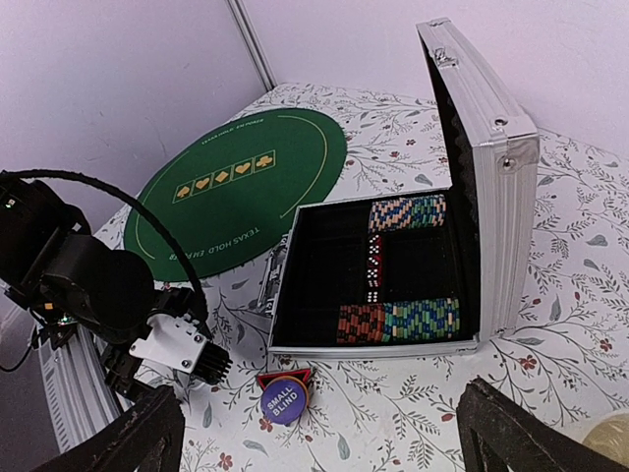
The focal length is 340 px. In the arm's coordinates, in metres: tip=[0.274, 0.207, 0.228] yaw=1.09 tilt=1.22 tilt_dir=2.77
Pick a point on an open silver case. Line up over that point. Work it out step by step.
Open silver case: pixel (488, 186)
Spot straight below the gripper: (392, 457)
Offset right in the image ~ 0.080 m
Offset up in the image ~ 0.081 m
Image right, in the arm's axes = (cos(yaw), sin(yaw)) = (cos(1.09), sin(1.09)) = (0.462, 0.887)
Image up, in the arm's axes = (-sin(yaw), cos(yaw)) = (-0.887, 0.462)
Move = offset right * image right + offset up * image up = 0.080 * (0.462, 0.887) + 0.081 * (-0.887, 0.462) = (-0.035, 0.108) m
New position = tip + move = (0.274, 0.207) + (-0.035, 0.108) = (0.239, 0.315) m
Length of the move = sqrt((-0.035)**2 + 0.108**2) = 0.114 m
Lined up before the move (within 0.02 m)? 0.114 >= 0.02, so no
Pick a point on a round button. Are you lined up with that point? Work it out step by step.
Round button: pixel (283, 400)
Spot straight below the gripper: (392, 457)
Offset right in the image ~ -0.097 m
Offset up in the image ~ 0.062 m
Image right, in the arm's axes = (cos(yaw), sin(yaw)) = (cos(1.09), sin(1.09)) = (0.462, 0.887)
Image up, in the arm's axes = (-sin(yaw), cos(yaw)) = (-0.887, 0.462)
Move = offset right * image right + offset up * image up = -0.097 * (0.462, 0.887) + 0.062 * (-0.887, 0.462) = (-0.100, -0.057) m
New position = tip + move = (0.274, 0.207) + (-0.100, -0.057) = (0.174, 0.150) m
Length of the move = sqrt((-0.100)**2 + (-0.057)**2) = 0.115 m
Lined up (within 0.02 m)? 0.115 >= 0.02, so no
